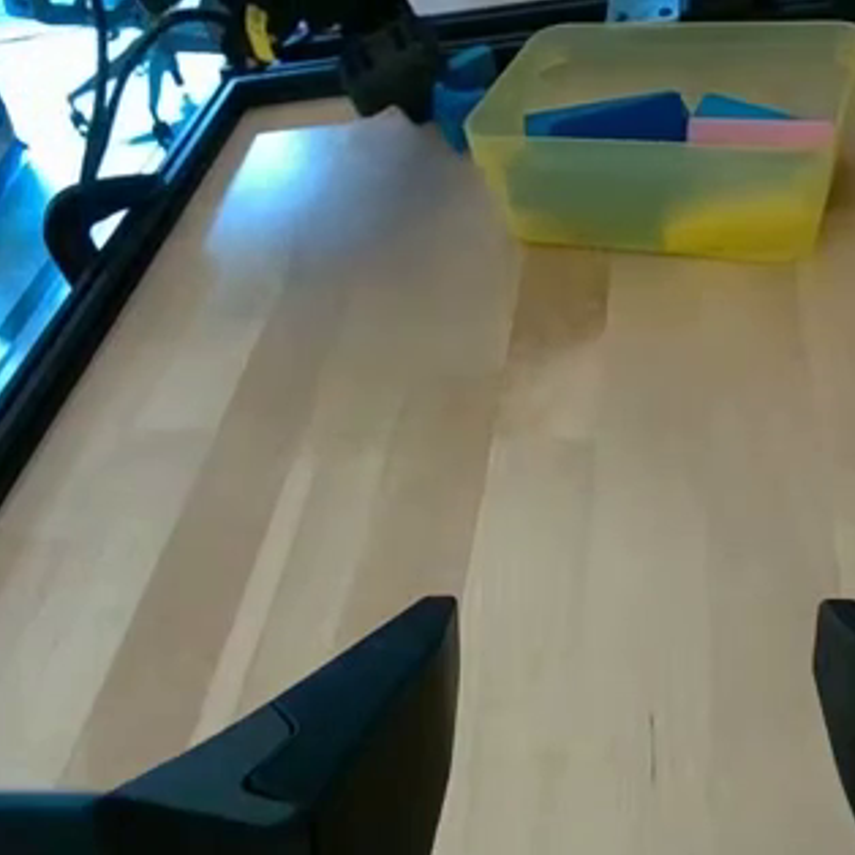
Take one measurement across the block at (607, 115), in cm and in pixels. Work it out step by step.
Actual span ≈ 8.5 cm
Opposite edges: (526, 115), (687, 115)
Span in pixels = 687 - 526 = 161 px
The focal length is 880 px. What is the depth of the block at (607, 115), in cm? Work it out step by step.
Distance = focal length · actual span / span in pixels = 880 · 8.5 / 161 = 46.5 cm
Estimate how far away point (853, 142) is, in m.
0.494
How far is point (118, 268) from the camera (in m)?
0.519
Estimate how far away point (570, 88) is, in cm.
50.9
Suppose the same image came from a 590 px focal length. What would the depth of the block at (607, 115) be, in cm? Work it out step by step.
Distance = focal length · actual span / span in pixels = 590 · 8.5 / 161 = 31.1 cm
